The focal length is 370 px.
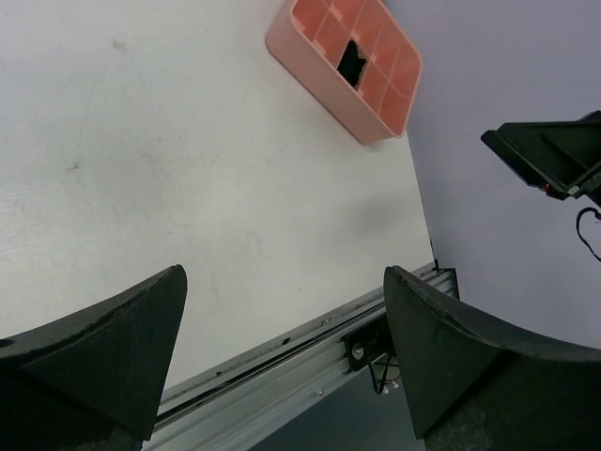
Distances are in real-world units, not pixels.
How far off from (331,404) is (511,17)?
0.803 metres

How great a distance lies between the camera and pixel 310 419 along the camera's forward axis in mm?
597

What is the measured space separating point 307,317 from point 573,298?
54.8 centimetres

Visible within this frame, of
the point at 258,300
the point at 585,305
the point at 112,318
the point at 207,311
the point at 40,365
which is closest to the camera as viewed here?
the point at 40,365

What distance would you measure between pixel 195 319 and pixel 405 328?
1.375ft

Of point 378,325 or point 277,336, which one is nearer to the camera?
point 277,336

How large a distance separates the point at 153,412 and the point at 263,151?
1.684ft

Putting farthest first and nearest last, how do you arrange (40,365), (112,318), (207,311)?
(207,311) > (112,318) > (40,365)

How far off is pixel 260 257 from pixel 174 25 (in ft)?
1.170

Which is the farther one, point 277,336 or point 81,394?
point 277,336

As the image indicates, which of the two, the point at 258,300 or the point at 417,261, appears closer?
the point at 258,300

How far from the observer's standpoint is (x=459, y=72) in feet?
2.646

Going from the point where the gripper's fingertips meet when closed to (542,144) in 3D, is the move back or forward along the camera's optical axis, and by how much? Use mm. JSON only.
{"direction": "forward", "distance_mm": 178}

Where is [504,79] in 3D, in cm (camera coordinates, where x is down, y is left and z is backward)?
(-30.6, -42.0, -74.3)

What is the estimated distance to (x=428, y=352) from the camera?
9.9cm

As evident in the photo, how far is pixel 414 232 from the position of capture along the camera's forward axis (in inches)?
33.29

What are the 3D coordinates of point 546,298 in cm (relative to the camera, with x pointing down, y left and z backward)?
(14.4, -52.0, -76.8)

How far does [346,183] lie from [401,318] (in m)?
0.606

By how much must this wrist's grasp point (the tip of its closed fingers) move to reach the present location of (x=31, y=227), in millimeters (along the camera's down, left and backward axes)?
(-19, 279, -239)

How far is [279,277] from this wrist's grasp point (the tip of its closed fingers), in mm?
444

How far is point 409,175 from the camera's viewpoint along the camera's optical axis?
86.0 centimetres

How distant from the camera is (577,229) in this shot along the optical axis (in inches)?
27.52

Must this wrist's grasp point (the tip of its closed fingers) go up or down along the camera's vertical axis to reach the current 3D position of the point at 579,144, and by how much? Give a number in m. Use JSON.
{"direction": "up", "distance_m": 0.091}

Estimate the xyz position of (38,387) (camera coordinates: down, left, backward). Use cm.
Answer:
(2.8, 4.6, -6.5)

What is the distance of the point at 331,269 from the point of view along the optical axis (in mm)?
663

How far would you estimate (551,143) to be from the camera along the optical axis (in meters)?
0.323

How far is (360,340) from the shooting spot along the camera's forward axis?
679 mm
